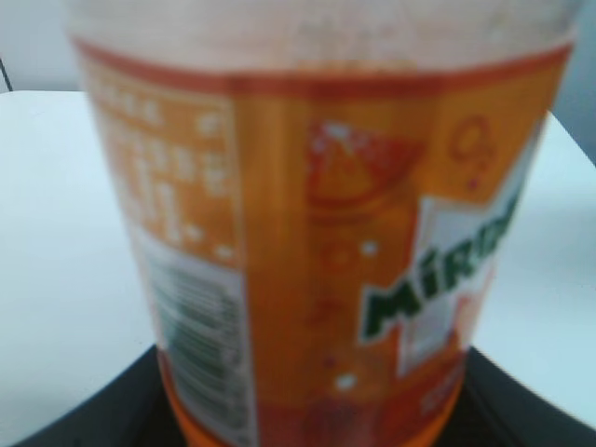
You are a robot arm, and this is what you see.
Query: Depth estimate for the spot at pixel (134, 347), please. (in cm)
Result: Roughly 22.9 centimeters.
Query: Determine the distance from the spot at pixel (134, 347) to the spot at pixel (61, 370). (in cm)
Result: Roughly 3.3 centimeters.
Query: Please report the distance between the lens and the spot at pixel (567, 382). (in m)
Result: Roughly 0.202 meters.
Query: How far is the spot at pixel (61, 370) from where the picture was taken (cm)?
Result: Roughly 22.0 centimeters.
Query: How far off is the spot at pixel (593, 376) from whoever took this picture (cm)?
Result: Roughly 20.3 centimeters.
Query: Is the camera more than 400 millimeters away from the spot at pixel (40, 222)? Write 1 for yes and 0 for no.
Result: 0
